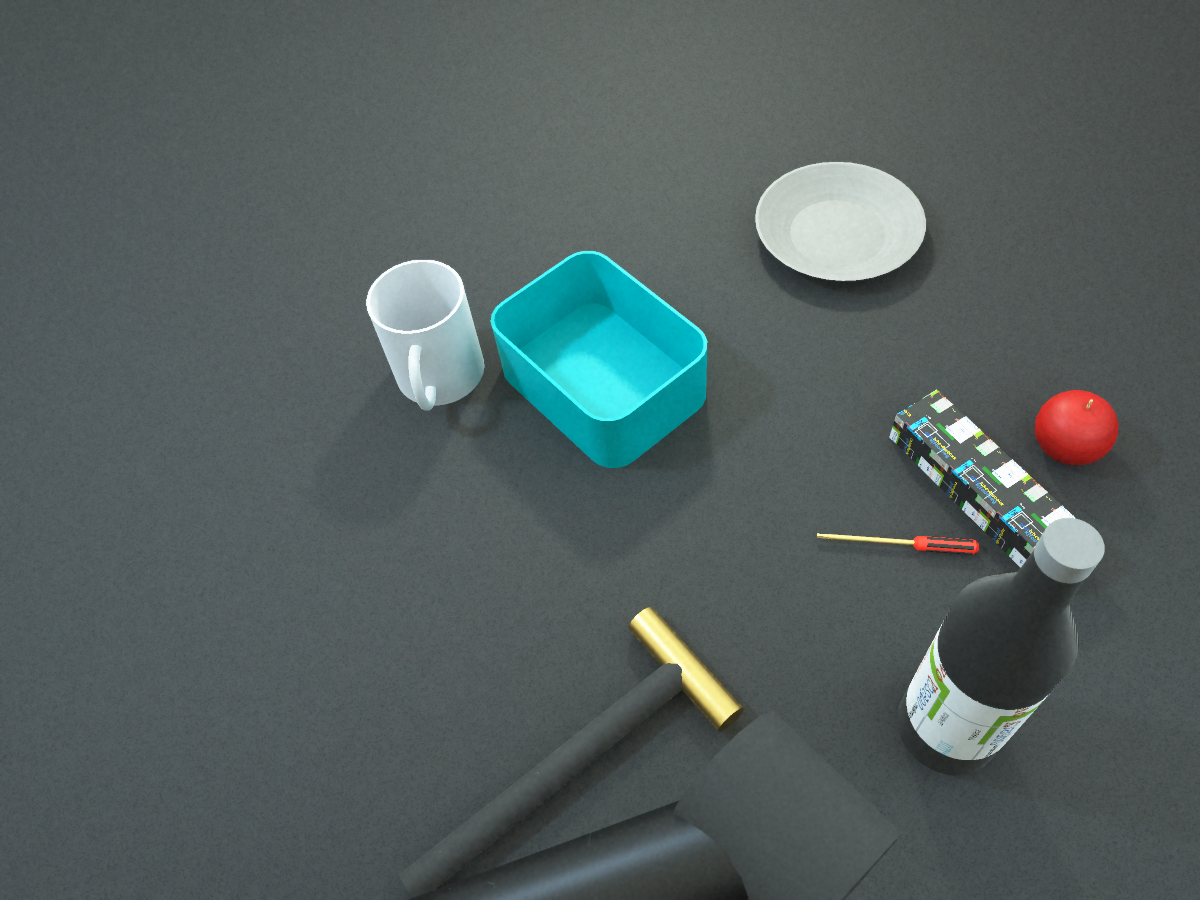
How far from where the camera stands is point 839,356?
96.9 cm

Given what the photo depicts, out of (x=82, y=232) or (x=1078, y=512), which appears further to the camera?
(x=82, y=232)

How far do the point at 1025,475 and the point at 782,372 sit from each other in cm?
24.2

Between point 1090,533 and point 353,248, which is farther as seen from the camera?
point 353,248

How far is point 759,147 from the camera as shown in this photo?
1.142 m

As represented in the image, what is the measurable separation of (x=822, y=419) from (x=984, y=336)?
0.190 metres

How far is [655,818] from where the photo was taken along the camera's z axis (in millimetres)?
475

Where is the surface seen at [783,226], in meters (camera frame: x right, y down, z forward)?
(0.196, -0.239, 1.060)

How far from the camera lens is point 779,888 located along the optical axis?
0.434 metres

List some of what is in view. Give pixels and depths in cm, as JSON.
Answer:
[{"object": "bottle", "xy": [998, 654], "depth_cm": 58.3}, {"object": "screwdriver", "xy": [919, 543], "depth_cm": 83.9}]

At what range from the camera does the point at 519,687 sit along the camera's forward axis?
2.653 ft

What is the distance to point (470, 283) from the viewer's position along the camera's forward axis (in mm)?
1059

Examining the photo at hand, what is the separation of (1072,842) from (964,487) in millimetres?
285

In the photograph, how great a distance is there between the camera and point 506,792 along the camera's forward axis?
2.431ft

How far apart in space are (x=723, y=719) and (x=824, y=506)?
0.735 ft

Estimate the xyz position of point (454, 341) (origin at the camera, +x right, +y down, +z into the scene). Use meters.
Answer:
(-0.134, -0.100, 0.913)

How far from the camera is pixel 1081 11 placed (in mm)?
1234

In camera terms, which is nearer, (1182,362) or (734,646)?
(734,646)
